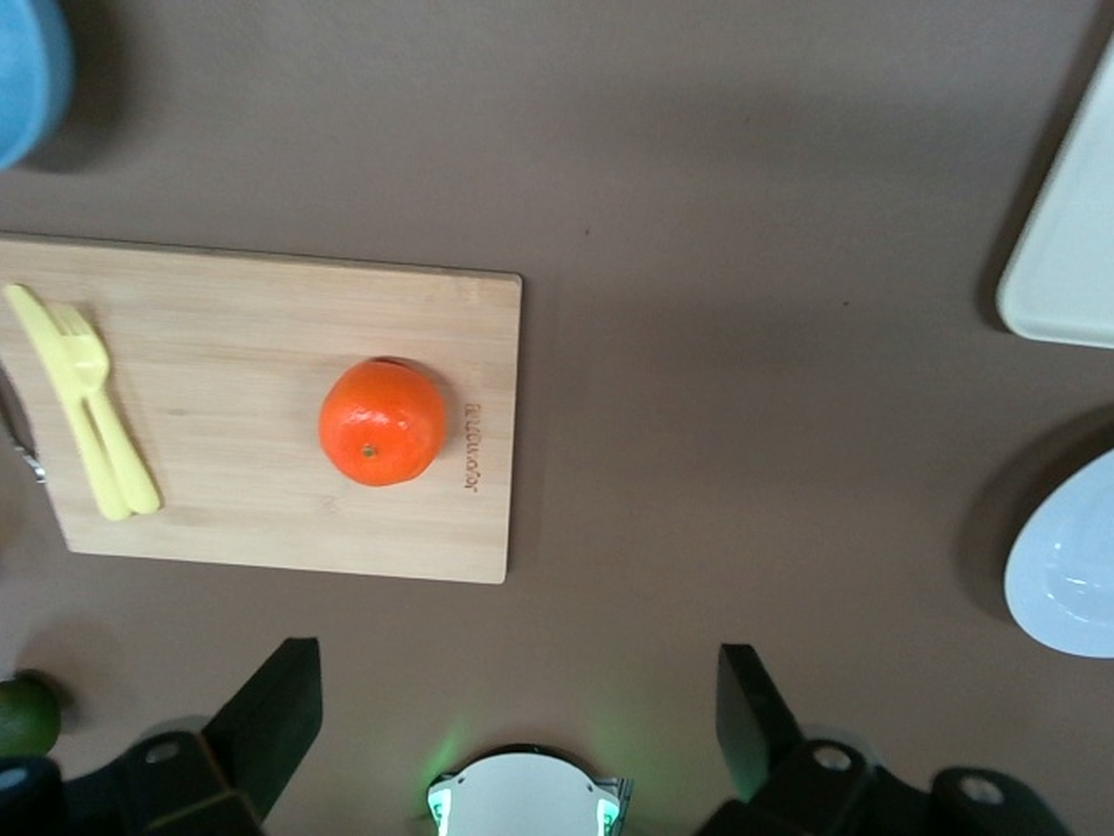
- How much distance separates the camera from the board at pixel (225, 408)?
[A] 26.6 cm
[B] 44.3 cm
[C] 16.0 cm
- [B] 44.3 cm
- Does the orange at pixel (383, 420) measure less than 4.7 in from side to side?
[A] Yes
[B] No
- [A] Yes
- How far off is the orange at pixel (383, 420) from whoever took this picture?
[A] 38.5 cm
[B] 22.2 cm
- [A] 38.5 cm
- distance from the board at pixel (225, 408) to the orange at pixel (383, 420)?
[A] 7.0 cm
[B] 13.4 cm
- [B] 13.4 cm
